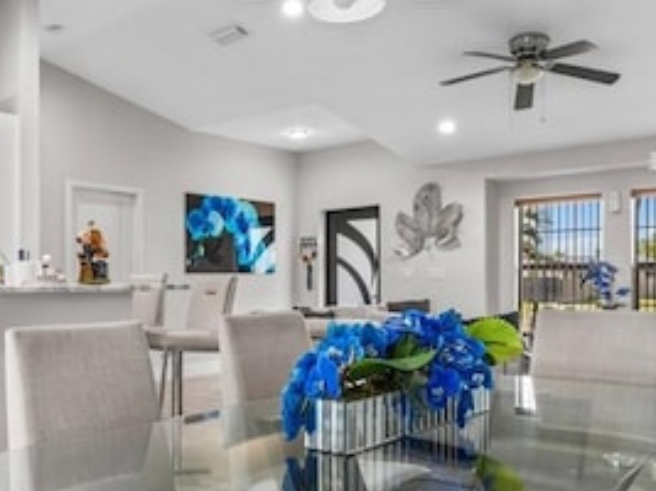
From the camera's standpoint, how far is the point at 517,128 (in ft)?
24.9

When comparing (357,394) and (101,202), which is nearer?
(357,394)

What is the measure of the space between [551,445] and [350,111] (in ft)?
19.0

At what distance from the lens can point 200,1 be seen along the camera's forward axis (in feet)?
17.4

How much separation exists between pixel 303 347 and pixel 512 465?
1197 mm

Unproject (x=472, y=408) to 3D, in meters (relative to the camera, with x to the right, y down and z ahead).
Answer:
(0.38, 0.44, 2.06)

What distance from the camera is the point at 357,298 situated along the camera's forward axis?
31.2 feet

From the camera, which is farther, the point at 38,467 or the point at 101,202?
the point at 101,202

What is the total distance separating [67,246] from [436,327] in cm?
569

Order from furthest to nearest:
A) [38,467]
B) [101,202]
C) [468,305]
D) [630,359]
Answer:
1. [468,305]
2. [101,202]
3. [630,359]
4. [38,467]

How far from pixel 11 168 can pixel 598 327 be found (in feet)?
10.9

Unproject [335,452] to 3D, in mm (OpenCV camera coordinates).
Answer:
(12, 451, 1615)

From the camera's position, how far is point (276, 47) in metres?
6.16

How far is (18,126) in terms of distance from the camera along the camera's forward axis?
4.37 meters

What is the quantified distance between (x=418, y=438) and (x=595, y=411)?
684mm

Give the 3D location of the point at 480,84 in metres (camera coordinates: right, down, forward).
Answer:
(1.24, -1.32, 6.65)

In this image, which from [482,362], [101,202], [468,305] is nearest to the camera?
[482,362]

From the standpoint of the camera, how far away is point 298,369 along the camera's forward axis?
162cm

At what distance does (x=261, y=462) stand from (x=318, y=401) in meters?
0.18

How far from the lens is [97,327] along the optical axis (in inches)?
76.9

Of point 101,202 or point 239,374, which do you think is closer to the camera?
point 239,374

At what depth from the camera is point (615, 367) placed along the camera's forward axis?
2.90 meters

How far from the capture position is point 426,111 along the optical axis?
7264 millimetres
